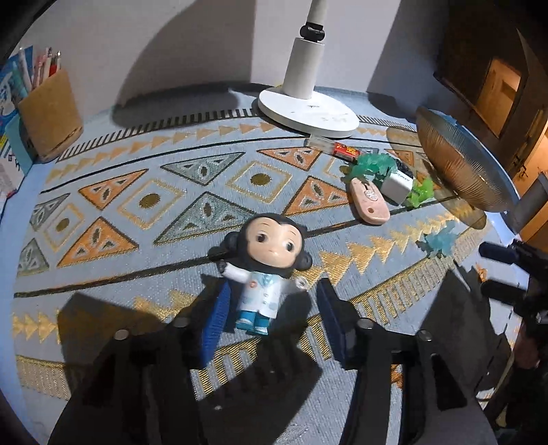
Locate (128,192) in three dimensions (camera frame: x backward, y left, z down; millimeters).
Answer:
(-157, 130, -33)

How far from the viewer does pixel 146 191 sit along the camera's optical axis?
160 mm

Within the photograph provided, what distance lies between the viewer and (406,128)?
36.9cm

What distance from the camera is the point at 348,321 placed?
0.251 ft

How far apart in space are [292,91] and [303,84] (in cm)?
2.2

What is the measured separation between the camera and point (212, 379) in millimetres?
94

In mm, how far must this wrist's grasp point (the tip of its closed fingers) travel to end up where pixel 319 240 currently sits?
54

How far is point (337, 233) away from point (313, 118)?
0.170 metres

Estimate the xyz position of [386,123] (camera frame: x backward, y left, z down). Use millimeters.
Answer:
(-348, -237, -218)

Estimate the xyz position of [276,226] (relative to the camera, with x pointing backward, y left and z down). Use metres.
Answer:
(-0.115, -0.003, -0.001)

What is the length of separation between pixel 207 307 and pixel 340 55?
455 mm

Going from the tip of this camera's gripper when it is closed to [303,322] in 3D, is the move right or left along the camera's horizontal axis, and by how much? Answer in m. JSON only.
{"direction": "right", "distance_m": 0.021}

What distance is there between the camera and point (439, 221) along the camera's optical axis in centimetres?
20.3

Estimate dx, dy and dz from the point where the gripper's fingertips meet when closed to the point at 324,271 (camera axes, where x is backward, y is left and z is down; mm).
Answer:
(-14, -38, -4)

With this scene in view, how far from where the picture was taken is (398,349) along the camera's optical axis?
2.37 inches

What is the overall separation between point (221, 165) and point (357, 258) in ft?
0.481

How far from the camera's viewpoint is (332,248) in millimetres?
157

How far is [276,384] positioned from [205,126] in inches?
10.48

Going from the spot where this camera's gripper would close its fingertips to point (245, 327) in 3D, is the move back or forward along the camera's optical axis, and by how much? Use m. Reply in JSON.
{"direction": "back", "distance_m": 0.038}

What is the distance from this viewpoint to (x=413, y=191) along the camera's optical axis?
19.8cm

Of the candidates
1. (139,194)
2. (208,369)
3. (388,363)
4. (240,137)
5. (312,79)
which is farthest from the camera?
(312,79)

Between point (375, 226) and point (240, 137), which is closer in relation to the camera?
point (375, 226)

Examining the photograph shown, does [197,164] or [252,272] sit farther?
[197,164]

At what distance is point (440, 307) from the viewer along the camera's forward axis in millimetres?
137

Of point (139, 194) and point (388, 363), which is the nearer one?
point (388, 363)

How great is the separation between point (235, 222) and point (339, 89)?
39.4 centimetres

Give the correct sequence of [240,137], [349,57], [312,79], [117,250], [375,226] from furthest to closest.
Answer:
1. [349,57]
2. [312,79]
3. [240,137]
4. [375,226]
5. [117,250]
